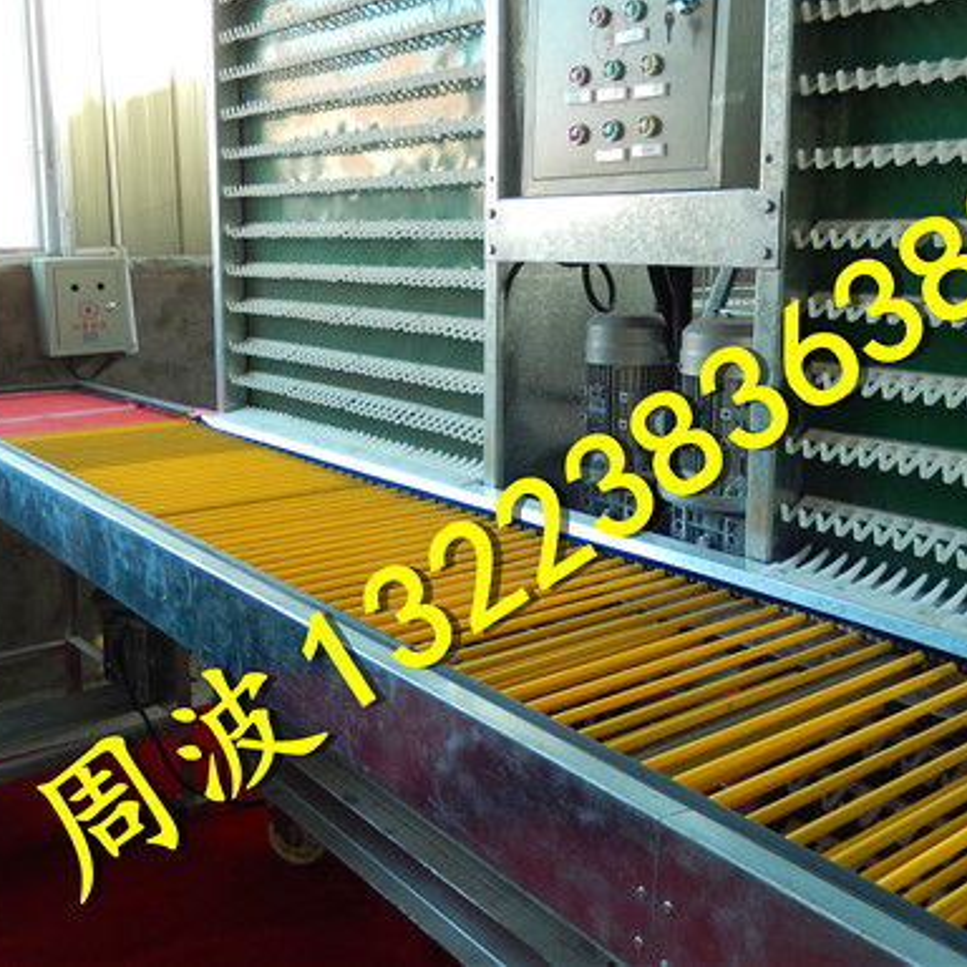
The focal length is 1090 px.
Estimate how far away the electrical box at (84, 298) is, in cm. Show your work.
Edges: (84, 253), (84, 357)
True size ≈ 28.4 cm
Size in the image = 357 - 253 = 104 px
Distance = focal length × true size / size in the image = 1090 × 28.4 / 104 = 297.7 cm
